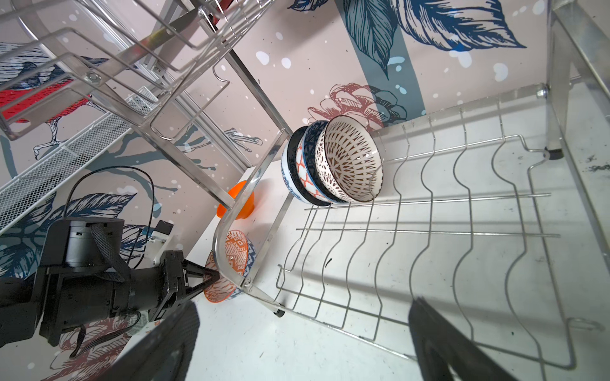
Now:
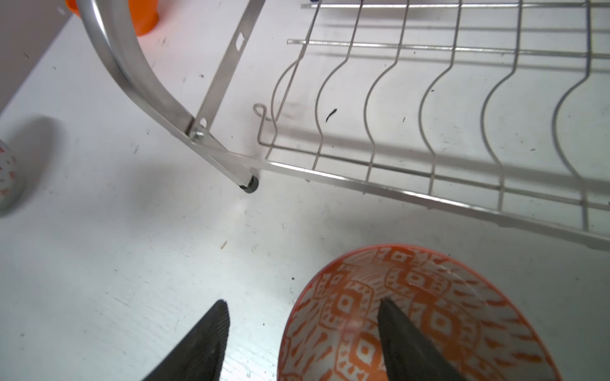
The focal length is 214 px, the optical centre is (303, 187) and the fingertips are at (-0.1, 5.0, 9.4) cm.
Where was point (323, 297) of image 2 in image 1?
out of view
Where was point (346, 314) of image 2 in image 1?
out of view
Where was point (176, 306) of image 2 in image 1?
out of view
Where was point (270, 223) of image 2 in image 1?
[287, 340]
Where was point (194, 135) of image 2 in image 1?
[244, 286]
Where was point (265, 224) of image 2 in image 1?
[284, 340]
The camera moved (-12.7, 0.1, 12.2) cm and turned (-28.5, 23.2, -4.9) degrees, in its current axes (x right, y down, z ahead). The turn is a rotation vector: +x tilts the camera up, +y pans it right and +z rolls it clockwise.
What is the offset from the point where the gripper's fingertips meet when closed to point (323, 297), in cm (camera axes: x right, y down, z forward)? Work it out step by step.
Same point in image 1: out of view, so can't triangulate
Estimated depth ≈ 12.5 cm
Right of the camera ≈ 1.1 cm
Down from the camera ≈ 6.0 cm
From the fingertips = (right, down, depth) − fingertips = (1.1, 6.0, 12.5) − (-0.1, 5.0, 9.4) = (1.2, 1.0, 3.1) cm
Between the fingers? no
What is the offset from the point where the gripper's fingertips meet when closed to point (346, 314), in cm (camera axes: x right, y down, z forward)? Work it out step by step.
Same point in image 1: out of view, so can't triangulate
Estimated depth ≈ 14.1 cm
Right of the camera ≈ 2.8 cm
Down from the camera ≈ 7.8 cm
From the fingertips = (right, down, depth) − fingertips = (2.8, 7.8, 14.1) − (-0.1, 5.0, 9.4) = (2.9, 2.8, 4.7) cm
Between the fingers? no
